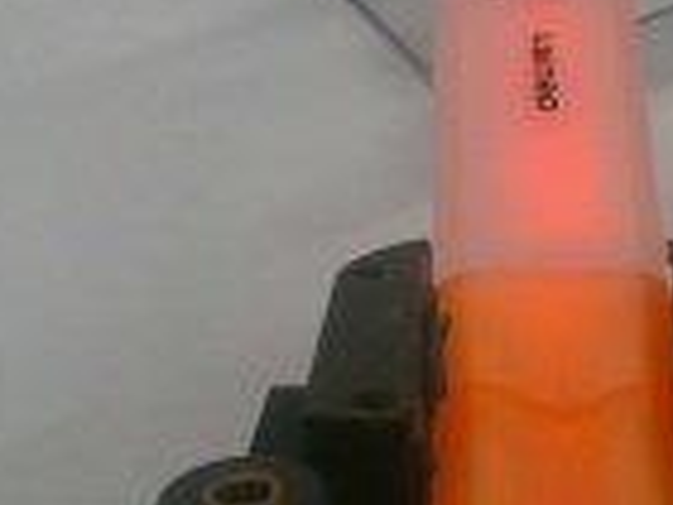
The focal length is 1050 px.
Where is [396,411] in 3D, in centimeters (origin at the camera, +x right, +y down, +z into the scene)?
(0.5, 1.2, 7.8)

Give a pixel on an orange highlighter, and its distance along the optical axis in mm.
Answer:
(545,146), 119 mm

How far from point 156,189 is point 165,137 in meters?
0.015

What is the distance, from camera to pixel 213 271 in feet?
0.646

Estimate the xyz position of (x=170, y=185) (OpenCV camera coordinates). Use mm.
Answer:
(-32, -13, 212)

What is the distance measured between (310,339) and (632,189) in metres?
0.085

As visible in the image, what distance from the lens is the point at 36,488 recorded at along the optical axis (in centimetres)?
16.6

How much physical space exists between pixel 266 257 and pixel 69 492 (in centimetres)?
5.7

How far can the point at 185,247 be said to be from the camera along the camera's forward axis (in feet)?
0.659

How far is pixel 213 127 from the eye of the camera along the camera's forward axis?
0.224m

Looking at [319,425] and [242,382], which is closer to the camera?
[319,425]

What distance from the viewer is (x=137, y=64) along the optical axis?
0.776 ft

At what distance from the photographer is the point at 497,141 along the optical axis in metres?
0.121

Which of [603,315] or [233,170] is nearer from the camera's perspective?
[603,315]

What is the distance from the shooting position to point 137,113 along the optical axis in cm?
22.6

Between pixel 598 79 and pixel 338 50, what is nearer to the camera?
pixel 598 79

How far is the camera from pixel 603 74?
0.424ft
